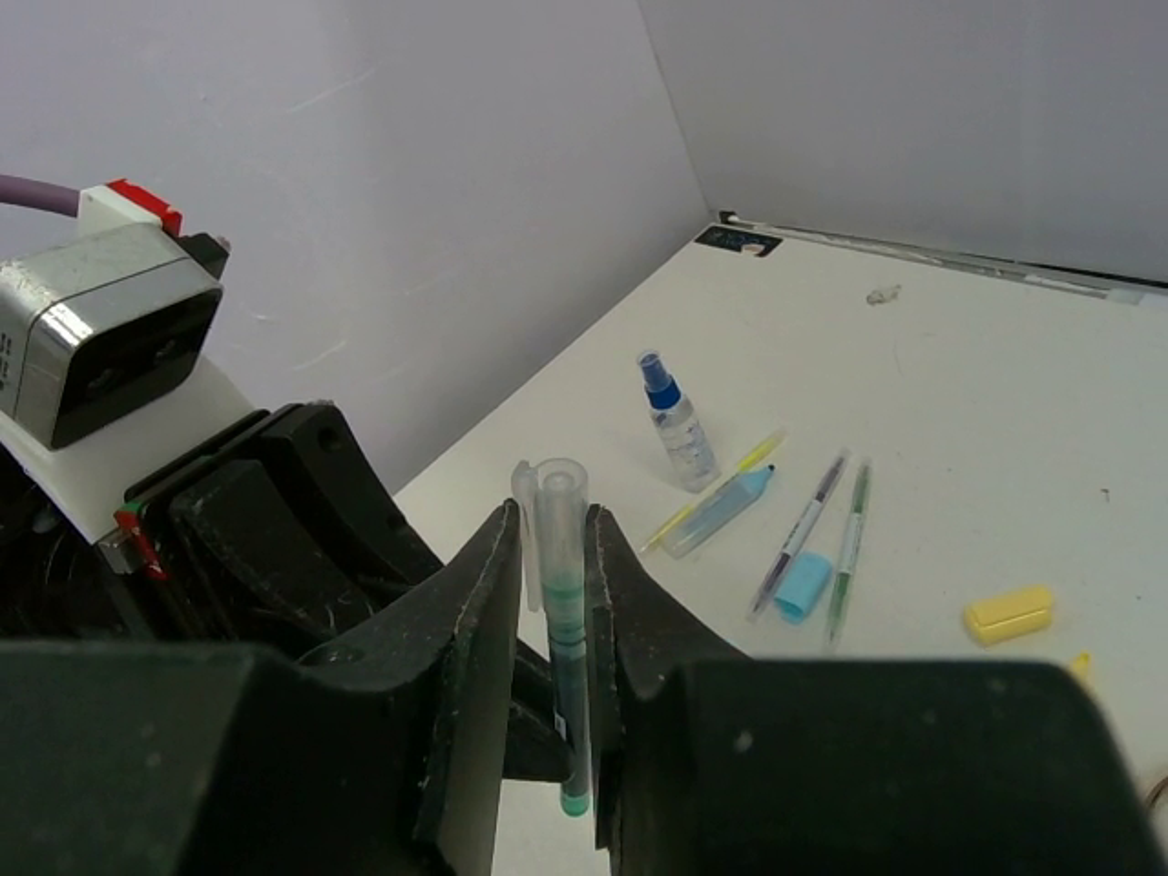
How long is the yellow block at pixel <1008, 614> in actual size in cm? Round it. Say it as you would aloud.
Four centimetres
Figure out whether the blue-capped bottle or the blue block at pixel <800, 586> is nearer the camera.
The blue block
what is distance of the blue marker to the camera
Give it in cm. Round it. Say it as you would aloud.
Fifty-three centimetres
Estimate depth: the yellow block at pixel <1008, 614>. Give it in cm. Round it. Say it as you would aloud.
Thirty-nine centimetres
